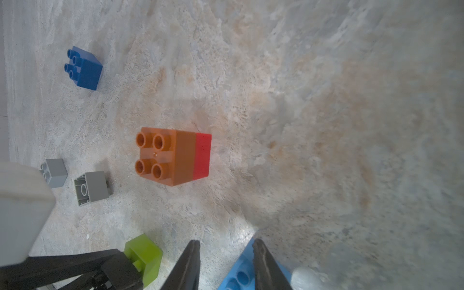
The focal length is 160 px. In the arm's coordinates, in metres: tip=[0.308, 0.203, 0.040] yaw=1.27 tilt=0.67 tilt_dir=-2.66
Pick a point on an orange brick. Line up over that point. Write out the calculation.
Orange brick: at (163, 155)
Going straight down, the gripper lands at: (243, 227)
Error right in the picture ~ -0.037 m
Error up in the picture ~ 0.048 m
Picture right, in the arm's axes = (cos(yaw), sin(yaw)) = (cos(1.27), sin(1.27)) = (0.296, 0.955)
Picture up, in the arm's axes = (-sin(yaw), cos(yaw)) = (-0.955, 0.296)
Move = error right * picture right + error up * picture up = -0.037 * (0.296, 0.955) + 0.048 * (-0.955, 0.296) = (-0.057, -0.021) m
Goal = tip + move = (0.308, 0.203) + (-0.057, -0.021) = (0.251, 0.182) m
Length of the move = sqrt((-0.057)**2 + (-0.021)**2) = 0.061 m
Lined up to begin with (within 0.02 m)? 0.061 >= 0.02, so no
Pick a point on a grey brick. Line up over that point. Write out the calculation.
Grey brick: at (56, 173)
Going straight down, the gripper lands at: (243, 227)
Error right in the picture ~ -0.309 m
Error up in the picture ~ 0.016 m
Picture right, in the arm's axes = (cos(yaw), sin(yaw)) = (cos(1.27), sin(1.27)) = (0.296, 0.955)
Picture up, in the arm's axes = (-sin(yaw), cos(yaw)) = (-0.955, 0.296)
Move = error right * picture right + error up * picture up = -0.309 * (0.296, 0.955) + 0.016 * (-0.955, 0.296) = (-0.107, -0.290) m
Goal = tip + move = (0.308, 0.203) + (-0.107, -0.290) = (0.201, -0.087) m
Length of the move = sqrt((-0.107)**2 + (-0.290)**2) = 0.309 m
Lined up to begin with (within 0.02 m)? 0.309 >= 0.02, so no
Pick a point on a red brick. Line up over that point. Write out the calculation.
Red brick: at (202, 155)
Going straight down, the gripper lands at: (243, 227)
Error right in the picture ~ -0.028 m
Error up in the picture ~ 0.048 m
Picture right, in the arm's axes = (cos(yaw), sin(yaw)) = (cos(1.27), sin(1.27)) = (0.296, 0.955)
Picture up, in the arm's axes = (-sin(yaw), cos(yaw)) = (-0.955, 0.296)
Move = error right * picture right + error up * picture up = -0.028 * (0.296, 0.955) + 0.048 * (-0.955, 0.296) = (-0.054, -0.013) m
Goal = tip + move = (0.308, 0.203) + (-0.054, -0.013) = (0.254, 0.190) m
Length of the move = sqrt((-0.054)**2 + (-0.013)**2) = 0.056 m
Lined up to begin with (within 0.02 m)? 0.056 >= 0.02, so no
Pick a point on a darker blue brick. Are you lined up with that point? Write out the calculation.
Darker blue brick: at (86, 69)
Going straight down, the gripper lands at: (243, 227)
Error right in the picture ~ -0.192 m
Error up in the picture ~ 0.140 m
Picture right, in the arm's axes = (cos(yaw), sin(yaw)) = (cos(1.27), sin(1.27)) = (0.296, 0.955)
Picture up, in the arm's axes = (-sin(yaw), cos(yaw)) = (-0.955, 0.296)
Move = error right * picture right + error up * picture up = -0.192 * (0.296, 0.955) + 0.140 * (-0.955, 0.296) = (-0.191, -0.142) m
Goal = tip + move = (0.308, 0.203) + (-0.191, -0.142) = (0.117, 0.061) m
Length of the move = sqrt((-0.191)**2 + (-0.142)**2) = 0.238 m
Lined up (within 0.02 m)? 0.238 >= 0.02, so no
